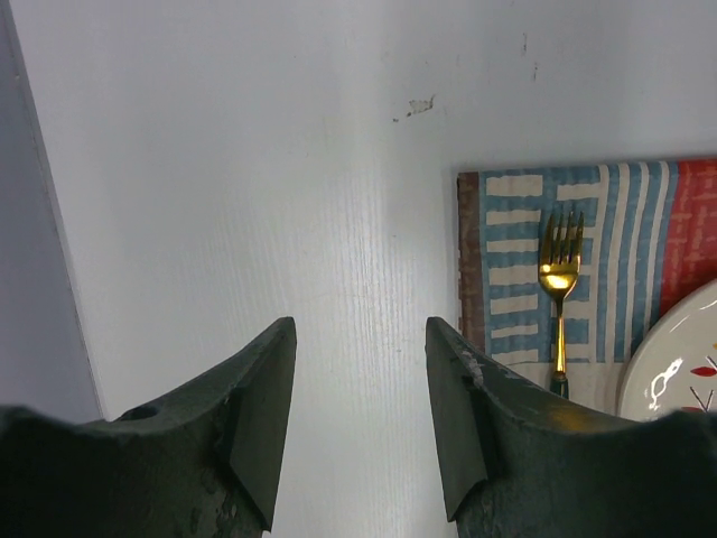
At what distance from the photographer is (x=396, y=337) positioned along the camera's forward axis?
0.303m

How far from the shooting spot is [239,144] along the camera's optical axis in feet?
0.939

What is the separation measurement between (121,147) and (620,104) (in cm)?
31.8

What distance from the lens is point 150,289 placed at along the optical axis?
324 millimetres

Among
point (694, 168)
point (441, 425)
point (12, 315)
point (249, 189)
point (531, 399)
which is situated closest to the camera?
point (531, 399)

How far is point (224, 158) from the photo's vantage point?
0.290m

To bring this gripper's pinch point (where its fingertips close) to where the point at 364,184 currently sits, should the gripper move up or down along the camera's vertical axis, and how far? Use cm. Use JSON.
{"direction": "up", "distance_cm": 7.3}

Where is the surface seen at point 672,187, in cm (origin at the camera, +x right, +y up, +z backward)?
(17.3, 4.5, -24.3)

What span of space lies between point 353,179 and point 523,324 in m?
0.145

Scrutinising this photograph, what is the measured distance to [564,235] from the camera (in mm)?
263

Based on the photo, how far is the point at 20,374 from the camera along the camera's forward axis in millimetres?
340

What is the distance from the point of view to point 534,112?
0.255 meters

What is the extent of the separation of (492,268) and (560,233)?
0.146 ft

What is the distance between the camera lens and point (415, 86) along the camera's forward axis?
0.262m

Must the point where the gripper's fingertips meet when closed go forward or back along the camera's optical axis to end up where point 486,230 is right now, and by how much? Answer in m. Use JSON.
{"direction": "forward", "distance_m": 0.119}

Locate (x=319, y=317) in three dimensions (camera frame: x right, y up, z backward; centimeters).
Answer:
(-3.2, -3.5, -30.8)

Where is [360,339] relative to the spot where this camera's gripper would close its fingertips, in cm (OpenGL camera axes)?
(-0.1, -3.1, -15.8)

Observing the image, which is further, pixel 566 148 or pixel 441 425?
pixel 566 148

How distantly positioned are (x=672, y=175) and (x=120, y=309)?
38.0cm

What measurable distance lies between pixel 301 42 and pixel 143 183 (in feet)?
0.477

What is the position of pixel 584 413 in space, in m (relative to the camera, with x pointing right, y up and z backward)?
(0.036, -0.024, -0.072)

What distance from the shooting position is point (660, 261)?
0.261 metres

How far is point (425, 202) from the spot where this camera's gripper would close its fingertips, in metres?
0.147

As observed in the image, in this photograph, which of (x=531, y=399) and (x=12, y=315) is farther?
(x=12, y=315)

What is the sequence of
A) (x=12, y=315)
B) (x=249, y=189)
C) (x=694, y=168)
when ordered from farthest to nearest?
(x=12, y=315), (x=249, y=189), (x=694, y=168)

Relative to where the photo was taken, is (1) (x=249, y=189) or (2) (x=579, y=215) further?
(1) (x=249, y=189)

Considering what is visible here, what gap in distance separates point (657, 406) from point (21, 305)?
1.524 feet
